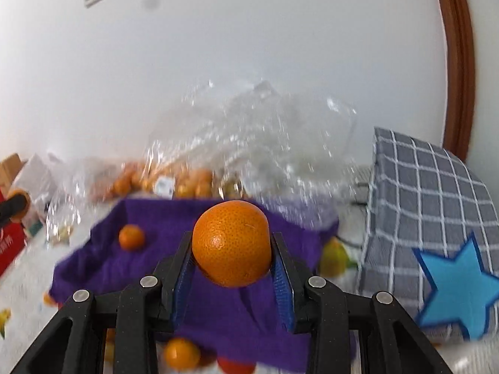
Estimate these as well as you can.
How wide is the larger orange @ 231,243, for grasping purposes?
A. 3.7 cm
B. 6.3 cm
C. 2.1 cm

A.

Need the farther of the purple towel @ 228,317 and the larger orange @ 231,243 from the camera.
A. the larger orange
B. the purple towel

B.

